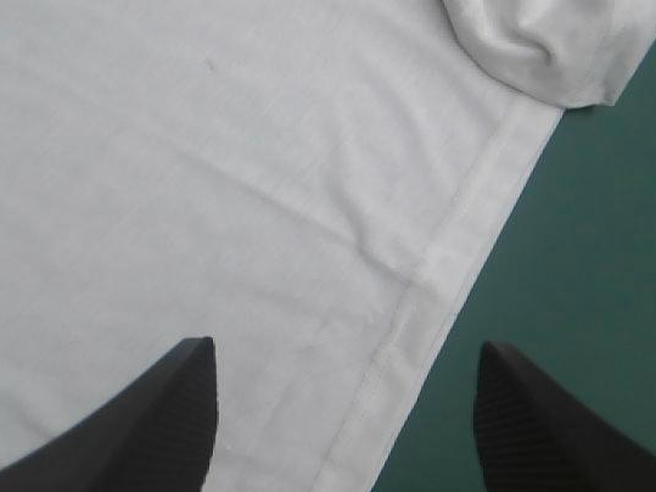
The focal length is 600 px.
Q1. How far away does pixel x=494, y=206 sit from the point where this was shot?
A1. From the look of it, pixel x=494, y=206 is 272 mm from the camera.

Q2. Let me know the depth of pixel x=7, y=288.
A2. Measured from the camera, pixel x=7, y=288 is 255 mm away.

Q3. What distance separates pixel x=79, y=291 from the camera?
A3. The camera is separated from pixel x=79, y=291 by 256 mm.

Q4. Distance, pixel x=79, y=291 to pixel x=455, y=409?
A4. The distance of pixel x=79, y=291 from pixel x=455, y=409 is about 170 mm.

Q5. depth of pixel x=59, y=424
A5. Pixel x=59, y=424 is at a depth of 254 mm.

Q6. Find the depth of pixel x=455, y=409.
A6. The camera is separated from pixel x=455, y=409 by 269 mm.

